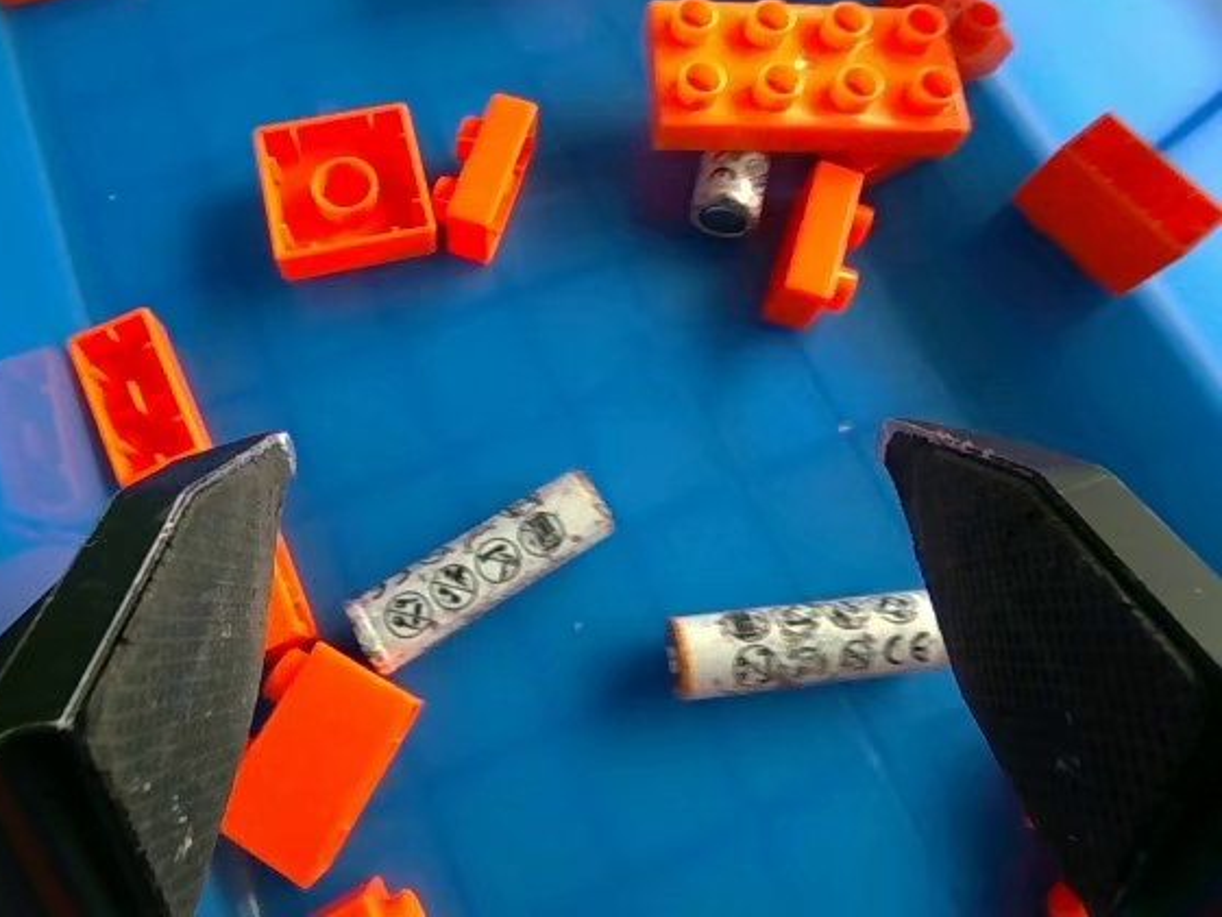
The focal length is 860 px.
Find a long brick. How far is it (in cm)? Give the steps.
Location: (809, 79)
Opposite edges: (653, 72), (960, 81)
Apparent size = sqrt((960 - 653)^2 + (81 - 72)^2) = 307 px
Actual size: about 5.9 cm
Distance = focal length * actual size / apparent size = 860 * 5.9 / 307 = 16.5 cm
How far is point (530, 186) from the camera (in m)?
0.182
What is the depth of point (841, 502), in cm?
15.9
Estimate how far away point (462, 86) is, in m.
0.190
